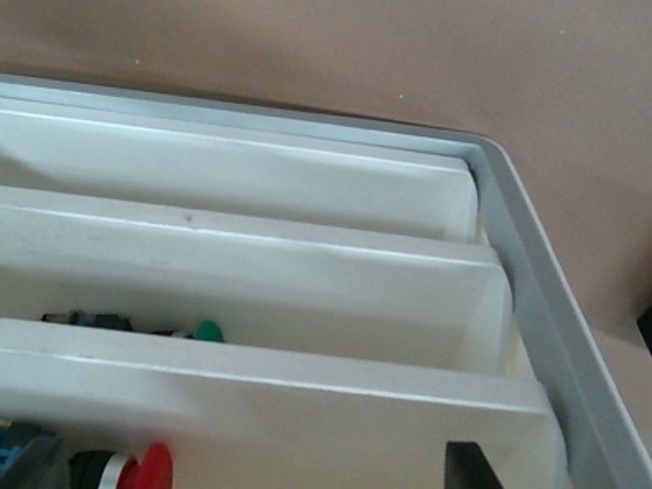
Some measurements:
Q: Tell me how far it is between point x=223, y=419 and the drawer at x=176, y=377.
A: Approx. 2.3 centimeters.
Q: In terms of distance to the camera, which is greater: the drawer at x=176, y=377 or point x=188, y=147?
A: Point x=188, y=147.
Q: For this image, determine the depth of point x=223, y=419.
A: Approx. 19.9 centimeters.
